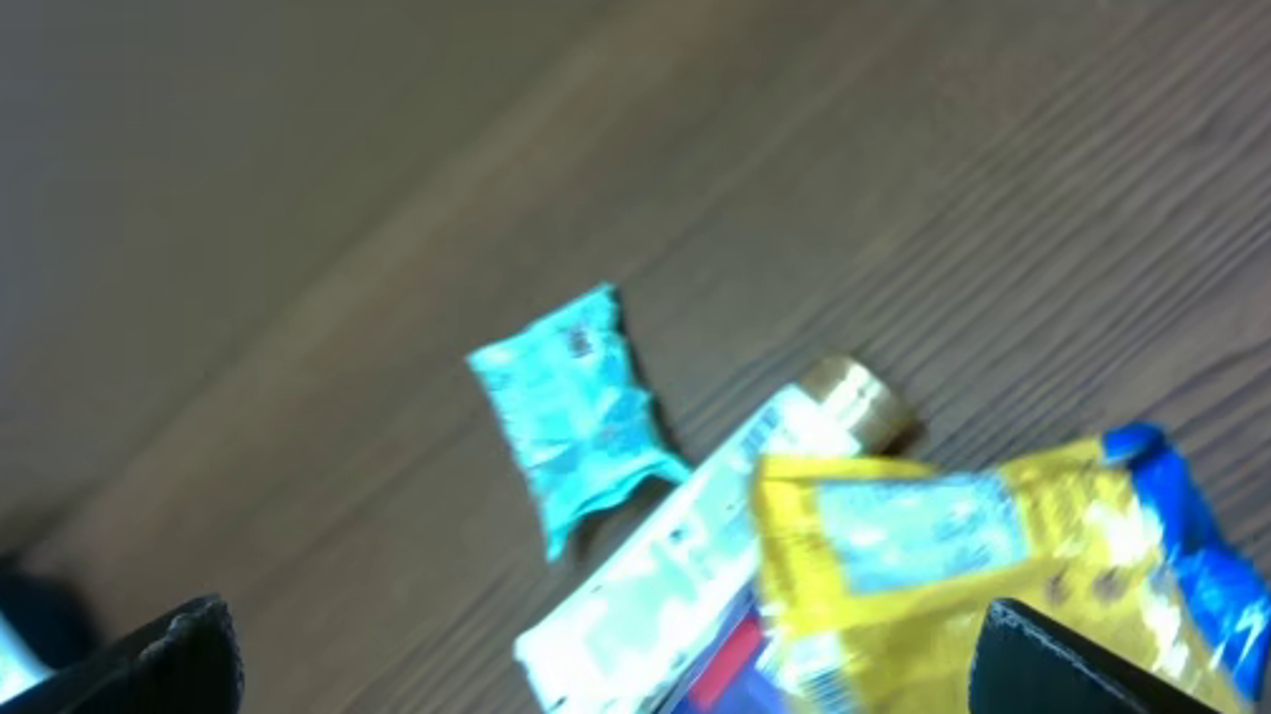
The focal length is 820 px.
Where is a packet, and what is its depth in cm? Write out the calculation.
Position in the image: (571, 399)
Endpoints: (512, 449), (647, 392)
Span in the image = sqrt((647 - 512)^2 + (449 - 392)^2) = 147 px
True span ≈ 7.7 cm
Depth = focal length * true span / span in the image = 820 * 7.7 / 147 = 43.0 cm
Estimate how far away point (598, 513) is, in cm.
41.4
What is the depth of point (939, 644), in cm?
28.6
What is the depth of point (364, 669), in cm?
43.9
